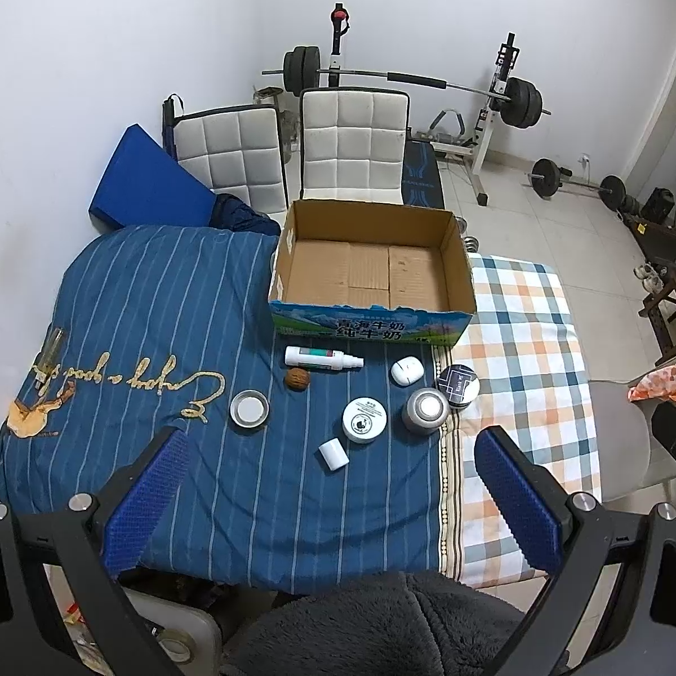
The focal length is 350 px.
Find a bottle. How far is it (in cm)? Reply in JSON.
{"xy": [321, 359], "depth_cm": 57.9}
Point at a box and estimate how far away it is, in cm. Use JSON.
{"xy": [372, 274], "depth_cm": 70.0}
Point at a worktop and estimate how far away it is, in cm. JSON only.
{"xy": [194, 305], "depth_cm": 64.8}
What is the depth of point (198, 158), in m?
1.033
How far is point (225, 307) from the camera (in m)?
0.651
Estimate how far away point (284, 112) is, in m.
1.901
